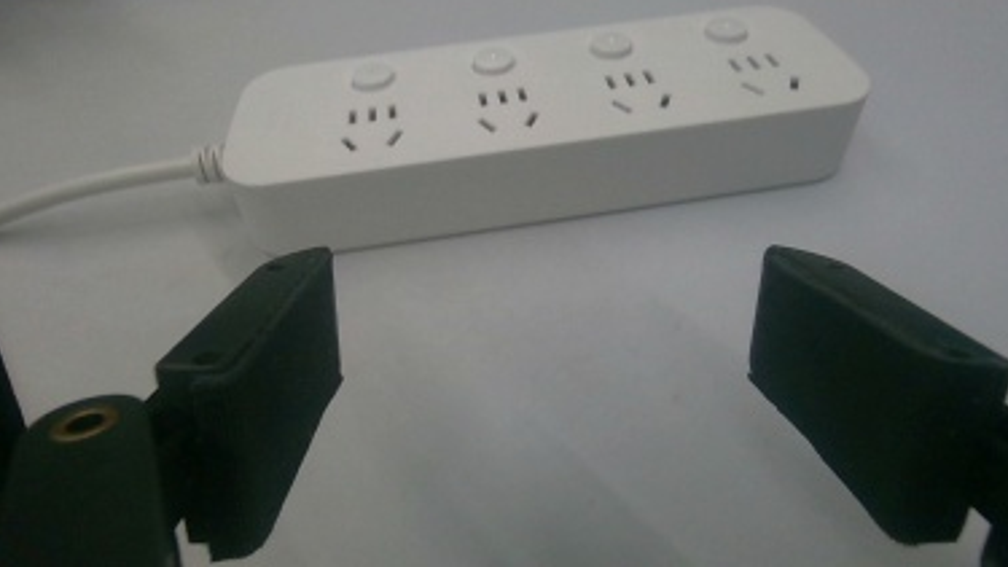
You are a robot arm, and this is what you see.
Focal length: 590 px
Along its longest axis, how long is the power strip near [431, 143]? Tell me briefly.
End to end, the power strip near [431, 143] spans about 19.9 centimeters.

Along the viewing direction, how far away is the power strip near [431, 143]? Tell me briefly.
The power strip near [431, 143] is at a depth of 17.4 centimeters.

